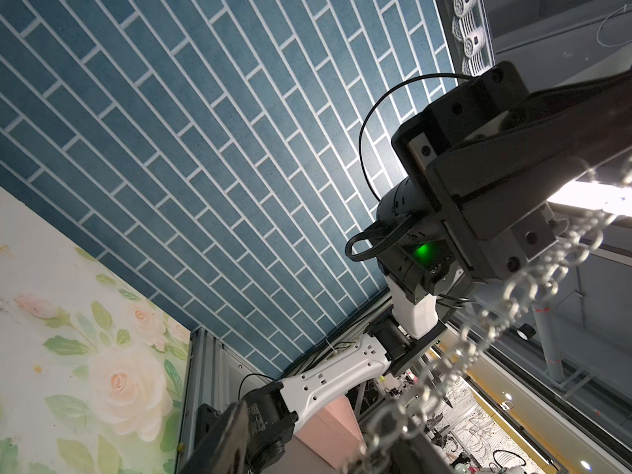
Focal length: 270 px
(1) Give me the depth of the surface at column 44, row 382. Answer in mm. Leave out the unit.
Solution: 279
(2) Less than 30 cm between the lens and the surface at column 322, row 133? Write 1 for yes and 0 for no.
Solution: 0
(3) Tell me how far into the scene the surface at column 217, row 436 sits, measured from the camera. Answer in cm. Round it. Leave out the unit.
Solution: 7
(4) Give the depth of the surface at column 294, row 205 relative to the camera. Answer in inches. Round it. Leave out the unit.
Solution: 25
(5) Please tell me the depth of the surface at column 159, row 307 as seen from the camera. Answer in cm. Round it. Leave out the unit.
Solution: 60
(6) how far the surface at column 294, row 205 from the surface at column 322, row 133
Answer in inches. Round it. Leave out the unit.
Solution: 6
